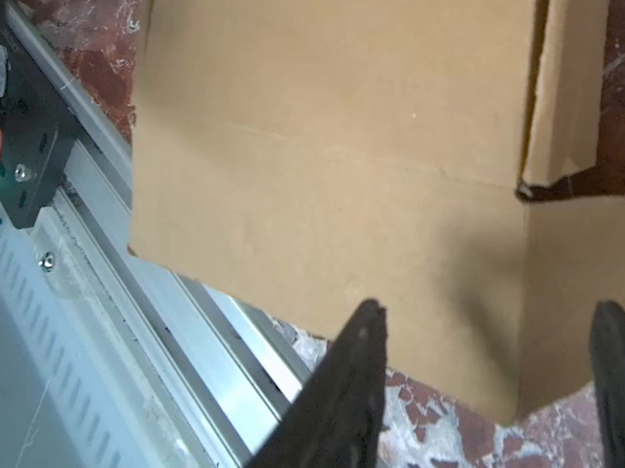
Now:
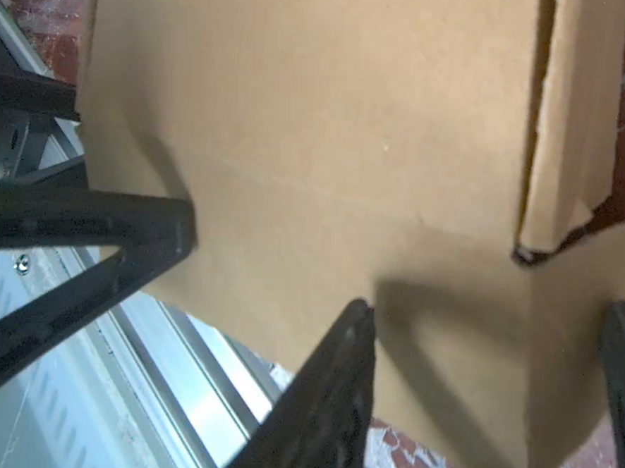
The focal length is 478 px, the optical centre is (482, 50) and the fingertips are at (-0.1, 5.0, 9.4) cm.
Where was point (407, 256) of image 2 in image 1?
[428, 204]
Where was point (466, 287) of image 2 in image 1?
[476, 226]
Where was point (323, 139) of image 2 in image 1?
[362, 115]
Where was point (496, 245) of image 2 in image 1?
[503, 186]
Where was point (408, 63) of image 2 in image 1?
[434, 50]
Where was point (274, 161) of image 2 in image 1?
[319, 132]
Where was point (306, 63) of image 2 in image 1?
[347, 54]
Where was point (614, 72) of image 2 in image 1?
[596, 62]
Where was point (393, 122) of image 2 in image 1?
[420, 96]
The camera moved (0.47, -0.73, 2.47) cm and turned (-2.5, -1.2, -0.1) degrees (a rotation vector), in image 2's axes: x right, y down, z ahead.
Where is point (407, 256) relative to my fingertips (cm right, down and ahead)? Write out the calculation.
Match in image 1: (428, 204)
Lens distortion: small
Without the rotation = (428, 204) rotated by (2.5, 1.2, 0.1) degrees = (439, 181)
Parallax in y = 181 - 256 = -75 px
Pixels from centre = 181 - 50 = 131 px
Depth = (focal length * move down - pixels from centre * move ahead) / parallax = (478 * (-0.73) - 131 * 2.47) / (-75) = (-348.94 - 323.57) / (-75) = -672.51 / (-75) = 9.0 cm
Right of the camera ~ -1.4 cm
Down from the camera ~ 3.6 cm
From the fingertips = (right, down, depth) - fingertips = (-1.4, 3.6, 9.0) - (-0.1, 5.0, 9.4) = (-1.3, -1.4, -0.4) cm
Between the fingers? maybe
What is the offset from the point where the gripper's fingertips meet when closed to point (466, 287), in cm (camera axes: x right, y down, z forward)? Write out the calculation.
Match in image 1: (476, 226)
Lens distortion: small
Without the rotation = (476, 226) rotated by (2.5, 1.2, 0.1) degrees = (486, 203)
Parallax in y = 203 - 287 = -84 px
Pixels from centre = 203 - 50 = 153 px
Depth = (focal length * move down - pixels from centre * move ahead) / parallax = (478 * (-0.73) - 153 * 2.47) / (-84) = (-348.94 - 377.91) / (-84) = -726.85 / (-84) = 8.7 cm
Right of the camera ~ -0.3 cm
Down from the camera ~ 4.0 cm
From the fingertips = (right, down, depth) - fingertips = (-0.3, 4.0, 8.7) - (-0.1, 5.0, 9.4) = (-0.2, -1.0, -0.7) cm
Between the fingers? maybe
